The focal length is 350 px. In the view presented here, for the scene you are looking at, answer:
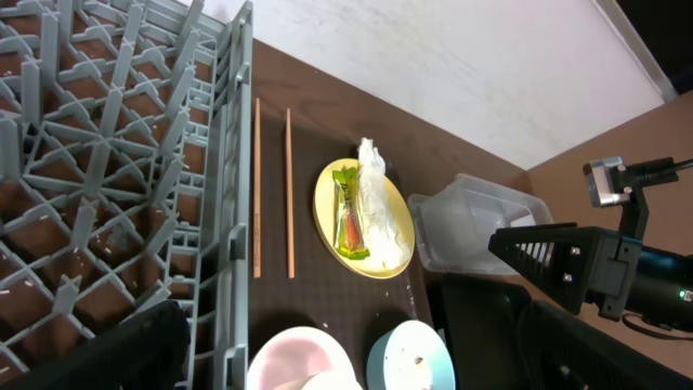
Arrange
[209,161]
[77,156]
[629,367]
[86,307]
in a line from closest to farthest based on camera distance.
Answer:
[629,367] < [86,307] < [77,156] < [209,161]

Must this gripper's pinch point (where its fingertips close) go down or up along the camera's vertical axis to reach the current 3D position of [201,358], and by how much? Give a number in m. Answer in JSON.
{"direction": "down", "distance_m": 0.105}

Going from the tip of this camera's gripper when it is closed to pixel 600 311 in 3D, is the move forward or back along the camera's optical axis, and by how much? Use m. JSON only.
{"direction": "forward", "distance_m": 0.164}

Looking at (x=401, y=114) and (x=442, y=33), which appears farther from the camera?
(x=401, y=114)

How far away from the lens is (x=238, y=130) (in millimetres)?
338

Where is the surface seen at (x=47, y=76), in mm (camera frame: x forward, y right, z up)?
(319, -277, 109)

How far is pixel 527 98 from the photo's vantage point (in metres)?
0.76

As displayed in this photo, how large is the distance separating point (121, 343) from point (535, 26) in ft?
2.37

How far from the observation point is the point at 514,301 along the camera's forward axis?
2.204ft

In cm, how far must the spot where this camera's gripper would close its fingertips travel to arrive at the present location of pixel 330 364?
29.2

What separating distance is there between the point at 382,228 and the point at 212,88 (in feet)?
0.95

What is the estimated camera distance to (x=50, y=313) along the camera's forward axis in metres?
0.26

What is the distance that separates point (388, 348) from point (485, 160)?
0.63 metres

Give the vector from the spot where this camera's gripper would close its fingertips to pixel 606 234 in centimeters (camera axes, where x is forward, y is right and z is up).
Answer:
(15.8, 18.9, 0.5)

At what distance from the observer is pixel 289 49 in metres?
0.58

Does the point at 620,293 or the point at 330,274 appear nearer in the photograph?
the point at 620,293

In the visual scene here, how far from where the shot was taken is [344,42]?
1.906ft

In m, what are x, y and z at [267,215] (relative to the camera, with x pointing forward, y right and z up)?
(0.426, -0.098, -0.024)

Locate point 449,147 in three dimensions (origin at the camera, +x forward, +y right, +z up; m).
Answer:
(0.805, 0.230, 0.109)

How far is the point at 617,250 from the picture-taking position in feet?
0.84

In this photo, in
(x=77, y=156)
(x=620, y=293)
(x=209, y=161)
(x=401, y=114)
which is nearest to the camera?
(x=620, y=293)

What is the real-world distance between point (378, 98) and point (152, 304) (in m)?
0.56

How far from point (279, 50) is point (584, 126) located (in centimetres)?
76.9

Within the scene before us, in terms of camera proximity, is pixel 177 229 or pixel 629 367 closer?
pixel 629 367

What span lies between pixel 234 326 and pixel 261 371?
0.10 m

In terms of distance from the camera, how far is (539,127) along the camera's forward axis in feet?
2.81

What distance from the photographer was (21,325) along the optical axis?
254mm
